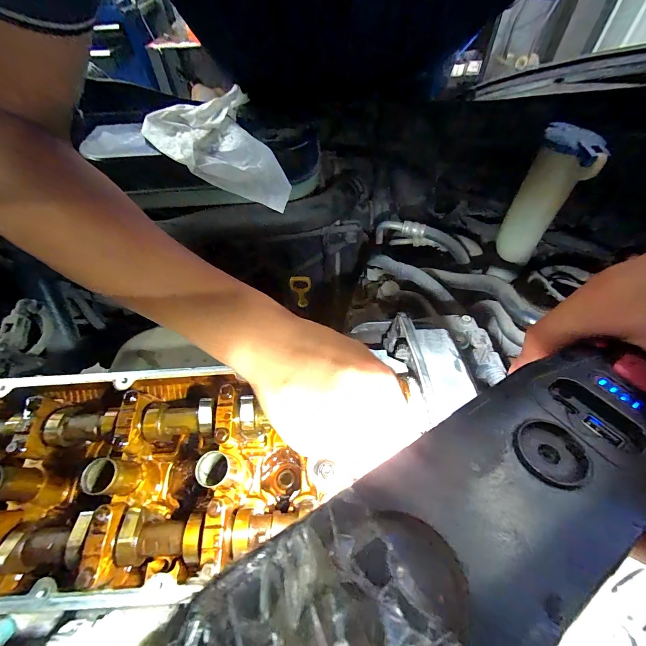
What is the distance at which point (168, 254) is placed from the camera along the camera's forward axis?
233 mm

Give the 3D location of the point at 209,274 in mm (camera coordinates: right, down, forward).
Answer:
(-84, -36, 229)

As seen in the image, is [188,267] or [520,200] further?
[520,200]

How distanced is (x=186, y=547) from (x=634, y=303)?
1.054 feet

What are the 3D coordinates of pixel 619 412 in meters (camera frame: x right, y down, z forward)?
(0.116, 0.035, 0.121)

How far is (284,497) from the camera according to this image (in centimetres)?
33.8

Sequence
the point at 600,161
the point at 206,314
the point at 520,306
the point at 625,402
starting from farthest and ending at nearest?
the point at 520,306
the point at 600,161
the point at 206,314
the point at 625,402

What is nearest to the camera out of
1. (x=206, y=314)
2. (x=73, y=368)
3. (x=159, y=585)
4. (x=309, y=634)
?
(x=309, y=634)

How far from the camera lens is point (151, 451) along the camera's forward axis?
1.006ft

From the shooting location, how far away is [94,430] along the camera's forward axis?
11.56 inches

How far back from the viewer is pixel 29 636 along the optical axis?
10.28 inches

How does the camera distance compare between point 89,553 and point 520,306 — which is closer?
point 89,553

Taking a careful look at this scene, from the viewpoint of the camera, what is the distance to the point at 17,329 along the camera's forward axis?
13.54 inches

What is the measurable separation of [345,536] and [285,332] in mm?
144

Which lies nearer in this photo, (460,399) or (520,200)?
(460,399)

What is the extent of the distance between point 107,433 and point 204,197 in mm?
301

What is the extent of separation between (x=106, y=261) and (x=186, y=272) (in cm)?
5.3

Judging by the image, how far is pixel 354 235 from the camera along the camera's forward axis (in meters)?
0.55

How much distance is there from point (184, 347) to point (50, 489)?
18.9cm

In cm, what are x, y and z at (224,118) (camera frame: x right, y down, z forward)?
(-11.5, -23.9, 36.2)

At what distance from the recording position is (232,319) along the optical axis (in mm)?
220

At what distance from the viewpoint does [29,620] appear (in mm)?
264

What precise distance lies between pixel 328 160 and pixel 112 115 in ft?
0.96
